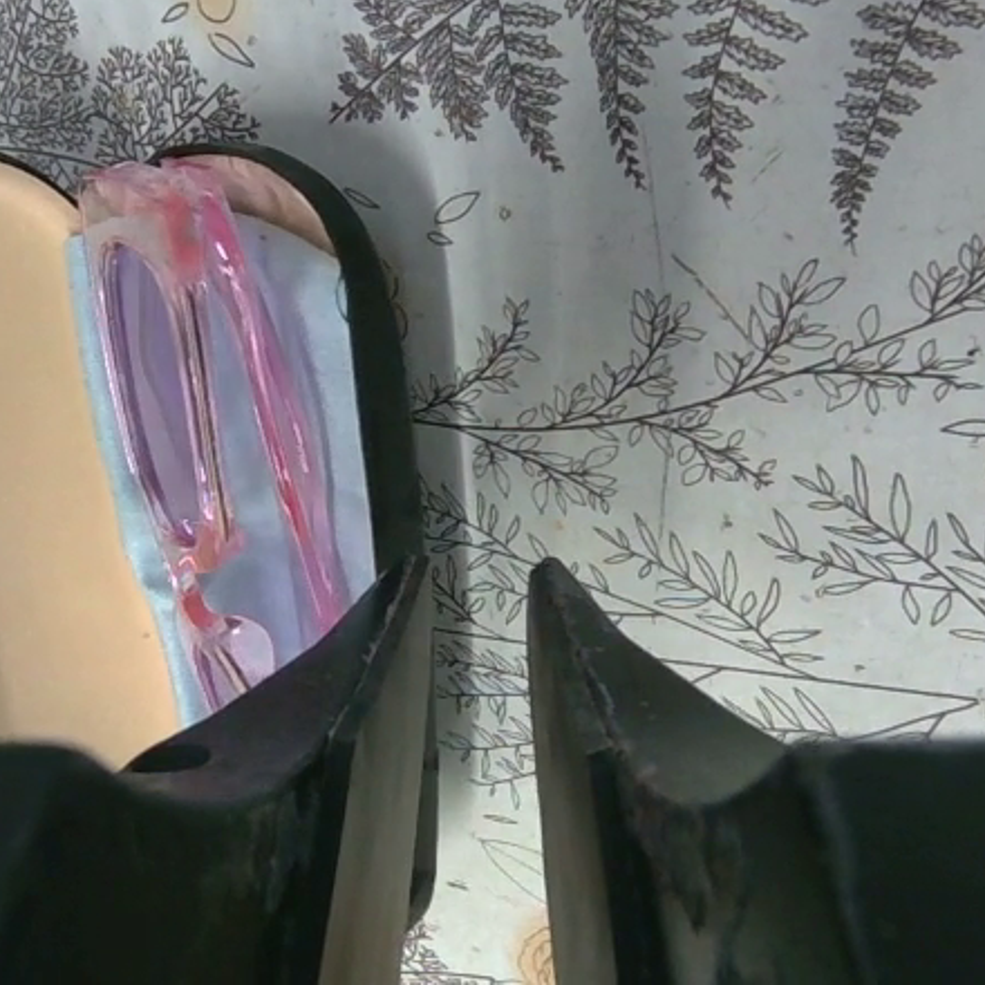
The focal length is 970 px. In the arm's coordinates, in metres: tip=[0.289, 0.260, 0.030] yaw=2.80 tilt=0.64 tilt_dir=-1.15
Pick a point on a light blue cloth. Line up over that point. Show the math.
Light blue cloth: at (251, 587)
Spot straight below the gripper: (544, 508)
Gap right in the picture ≈ -0.041 m
Gap up in the picture ≈ -0.010 m
Picture right, in the arm's axes = (cos(yaw), sin(yaw)) = (cos(2.80), sin(2.80)) = (-0.942, 0.335)
Picture up, in the arm's axes = (-sin(yaw), cos(yaw)) = (-0.335, -0.942)
Move = gap right × picture right + gap up × picture up = -0.041 × (-0.942, 0.335) + (-0.010) × (-0.335, -0.942) = (0.042, -0.004) m
New position = tip + move = (0.289, 0.260) + (0.042, -0.004) = (0.331, 0.256) m
Distance to move = √(0.042² + (-0.004)²) = 0.042 m
Lined up already (within 0.02 m)? 0.042 ≥ 0.02, so no
